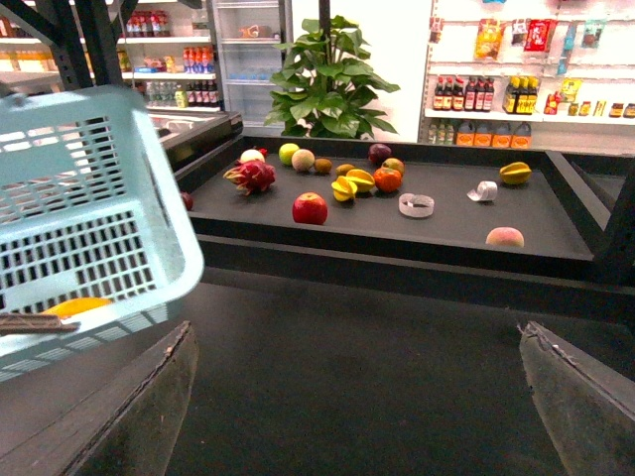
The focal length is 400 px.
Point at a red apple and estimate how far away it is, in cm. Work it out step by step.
Pixel: (310, 210)
Edges: (293, 206), (327, 209)
Span in the image = √((327 − 293)² + (209 − 206)²) = 34 px
Actual span ≈ 8.7 cm
Depth = focal length × actual span ÷ span in the image = 400 × 8.7 ÷ 34 = 102.4 cm
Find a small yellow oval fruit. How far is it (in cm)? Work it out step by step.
Pixel: (514, 174)
Edges: (502, 179), (529, 168)
Span in the image = √((529 − 502)² + (179 − 168)²) = 29 px
Actual span ≈ 9.1 cm
Depth = focal length × actual span ÷ span in the image = 400 × 9.1 ÷ 29 = 125.5 cm
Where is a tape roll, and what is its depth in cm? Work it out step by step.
Pixel: (413, 205)
Edges: (399, 205), (434, 205)
Span in the image = 434 − 399 = 35 px
Actual span ≈ 9.5 cm
Depth = focal length × actual span ÷ span in the image = 400 × 9.5 ÷ 35 = 108.6 cm
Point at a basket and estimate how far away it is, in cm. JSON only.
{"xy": [95, 223], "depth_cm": 58.9}
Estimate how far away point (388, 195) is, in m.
1.204
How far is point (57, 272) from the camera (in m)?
0.562
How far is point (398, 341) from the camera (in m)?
0.677
